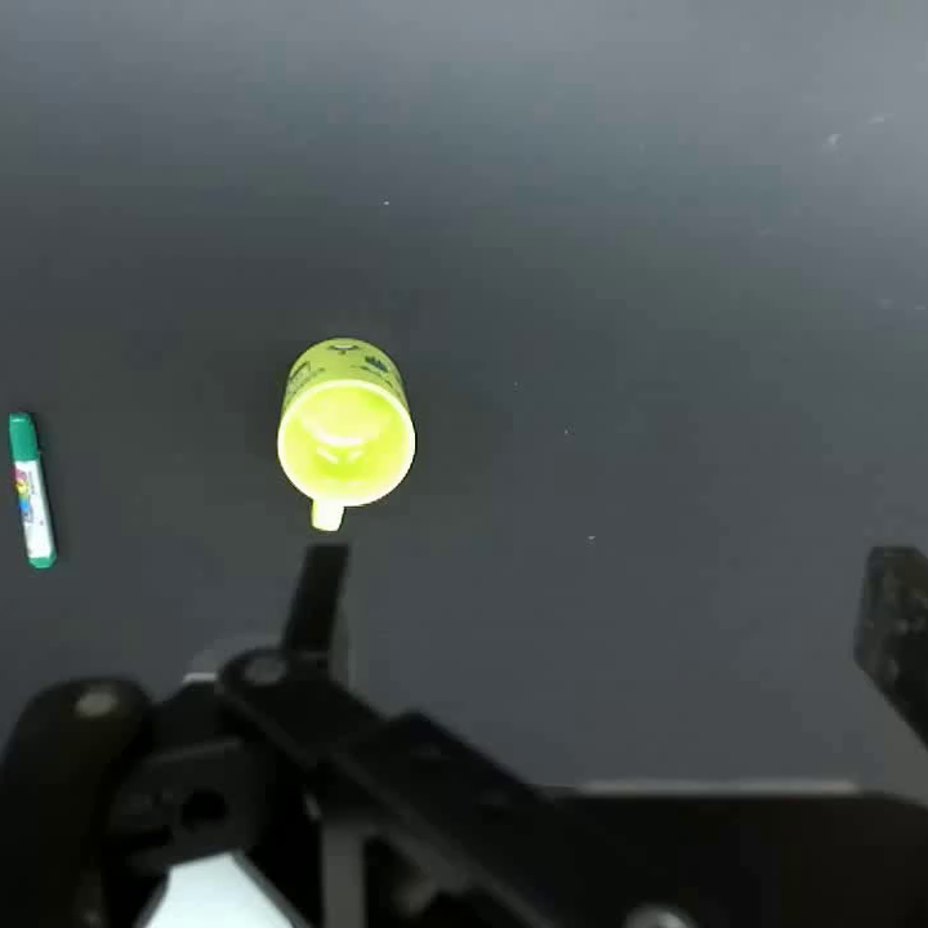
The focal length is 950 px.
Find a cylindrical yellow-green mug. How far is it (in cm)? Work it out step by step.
Position in the image: (347, 423)
Edges: (304, 352), (382, 497)
Apparent span = sqrt((382 - 304)^2 + (497 - 352)^2) = 165 px
True span ≈ 11.5 cm
Distance from the camera = focal length * true span / apparent span = 950 * 11.5 / 165 = 66.2 cm
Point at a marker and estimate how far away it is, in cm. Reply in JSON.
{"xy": [21, 427], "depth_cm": 66.0}
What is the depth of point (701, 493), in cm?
75.4
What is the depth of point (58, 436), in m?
0.676
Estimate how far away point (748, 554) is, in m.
0.786
